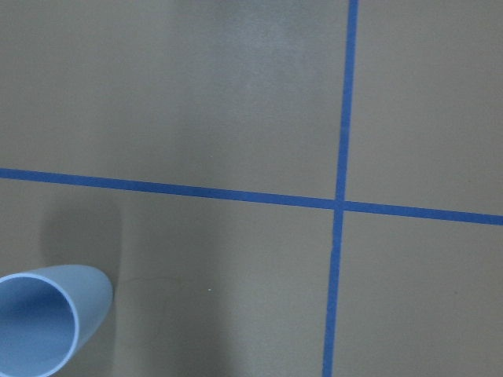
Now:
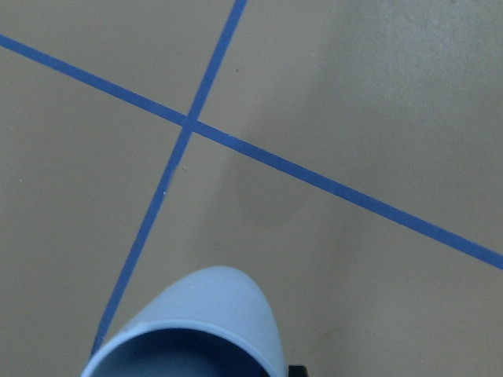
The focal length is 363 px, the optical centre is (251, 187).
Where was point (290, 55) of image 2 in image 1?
[13, 91]
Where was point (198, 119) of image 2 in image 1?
out of view
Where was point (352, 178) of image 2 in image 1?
[89, 169]
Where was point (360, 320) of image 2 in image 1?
[130, 273]
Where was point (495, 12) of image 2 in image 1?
[147, 24]
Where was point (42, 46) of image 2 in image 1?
out of view
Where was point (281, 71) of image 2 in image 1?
[10, 105]
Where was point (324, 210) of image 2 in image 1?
[77, 199]
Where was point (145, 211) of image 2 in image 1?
out of view
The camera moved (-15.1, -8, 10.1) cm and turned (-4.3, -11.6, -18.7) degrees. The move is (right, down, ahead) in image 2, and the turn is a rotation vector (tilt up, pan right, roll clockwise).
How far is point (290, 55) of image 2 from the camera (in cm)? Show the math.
Match in image 1: (13, 91)
Lens distortion: small
With the camera's turn undone = (13, 91) rotated by (4.3, 11.6, 18.7) degrees = (144, 16)
Disparity in x = 144 - 290 = -146 px
Pixels from centre = 144 - 251 = -107 px
Depth = (focal length * move right - pixels from centre * move ahead) / disparity = (363 * (-15.1) - (-107) * 10.1) / (-146) = (-5481.3 - (-1080.7)) / (-146) = -4400.6 / (-146) = 30.1 cm
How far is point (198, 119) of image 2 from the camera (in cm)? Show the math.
Match in image 1: out of view, so can't triangulate
Depth ≈ 31.2 cm
